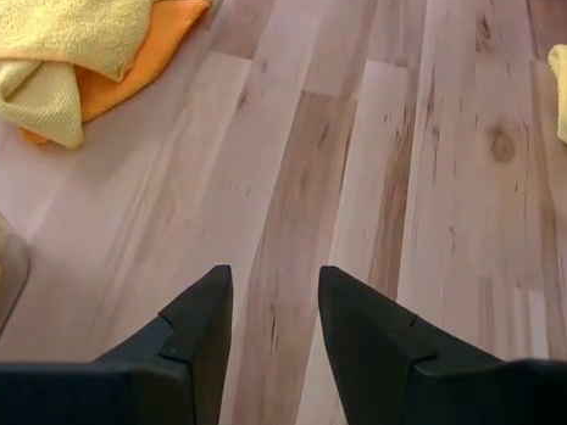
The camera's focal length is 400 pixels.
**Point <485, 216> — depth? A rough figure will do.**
about 28 centimeters

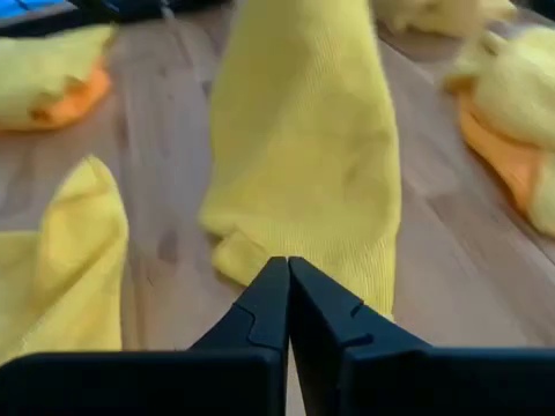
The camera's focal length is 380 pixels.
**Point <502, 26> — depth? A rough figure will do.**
about 44 centimeters

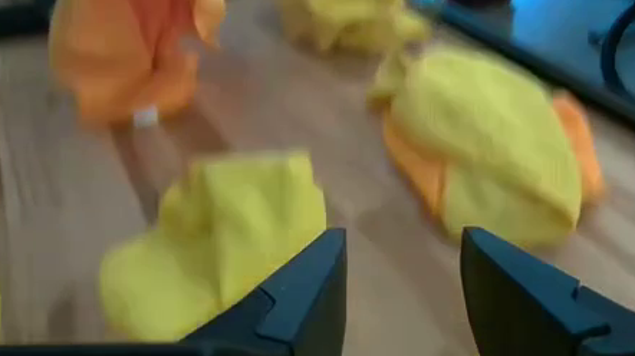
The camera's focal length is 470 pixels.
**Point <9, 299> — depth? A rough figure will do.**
about 32 centimeters

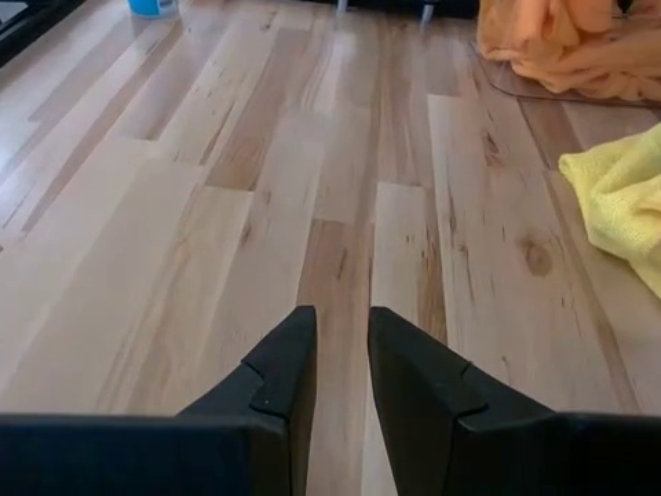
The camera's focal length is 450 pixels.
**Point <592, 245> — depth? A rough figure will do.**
about 32 centimeters

